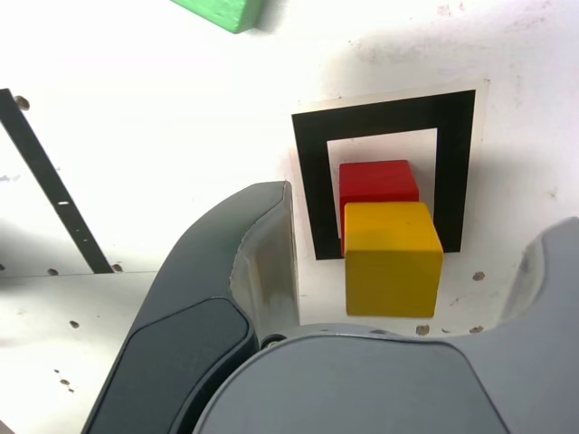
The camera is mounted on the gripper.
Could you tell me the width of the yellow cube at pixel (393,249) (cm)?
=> 3.9 cm
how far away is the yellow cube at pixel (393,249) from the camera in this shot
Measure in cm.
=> 14.6 cm
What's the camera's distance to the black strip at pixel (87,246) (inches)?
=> 11.0 in
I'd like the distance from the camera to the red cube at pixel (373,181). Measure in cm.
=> 19.0 cm
